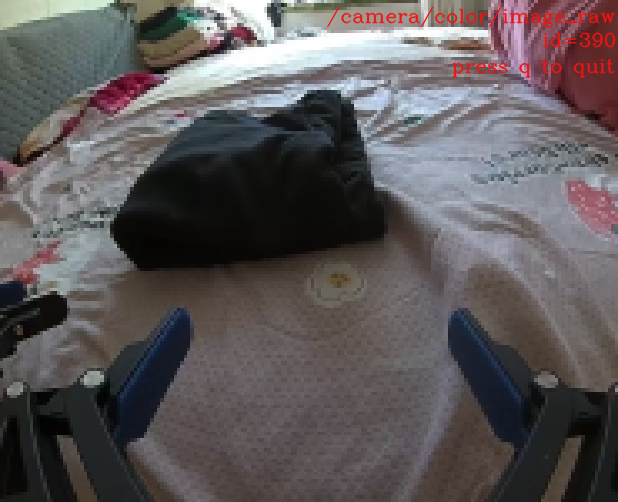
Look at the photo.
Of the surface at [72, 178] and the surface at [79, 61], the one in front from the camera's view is the surface at [72, 178].
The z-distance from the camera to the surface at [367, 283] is 18.1cm.
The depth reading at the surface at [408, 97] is 43.0cm.
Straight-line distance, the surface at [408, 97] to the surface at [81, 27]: 174.1cm.
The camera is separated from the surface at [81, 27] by 102.2cm.
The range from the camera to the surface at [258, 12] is 205.7cm.
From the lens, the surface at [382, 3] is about 216.7cm away.
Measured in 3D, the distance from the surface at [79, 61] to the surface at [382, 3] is 249.7cm.
